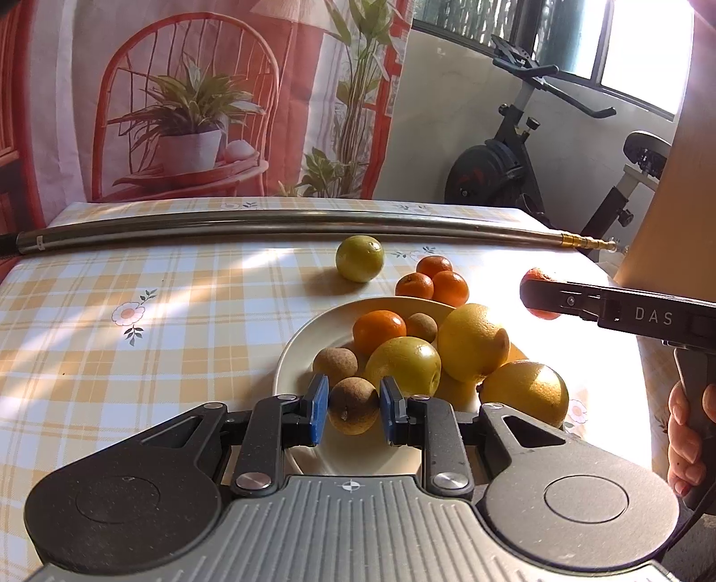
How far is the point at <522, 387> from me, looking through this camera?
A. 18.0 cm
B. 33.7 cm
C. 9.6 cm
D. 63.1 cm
A
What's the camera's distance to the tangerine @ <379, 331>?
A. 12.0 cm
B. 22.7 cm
B
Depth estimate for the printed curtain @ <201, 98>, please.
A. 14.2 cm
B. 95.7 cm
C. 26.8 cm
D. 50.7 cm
D
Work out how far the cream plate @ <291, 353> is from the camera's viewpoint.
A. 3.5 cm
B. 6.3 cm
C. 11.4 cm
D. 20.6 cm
D
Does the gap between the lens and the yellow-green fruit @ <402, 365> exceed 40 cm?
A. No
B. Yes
A
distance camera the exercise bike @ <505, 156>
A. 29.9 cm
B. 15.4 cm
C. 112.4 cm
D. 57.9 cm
C
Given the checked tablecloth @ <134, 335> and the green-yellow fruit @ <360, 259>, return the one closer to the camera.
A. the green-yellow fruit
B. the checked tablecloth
B
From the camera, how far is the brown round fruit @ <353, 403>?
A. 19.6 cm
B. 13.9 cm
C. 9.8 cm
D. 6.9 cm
B
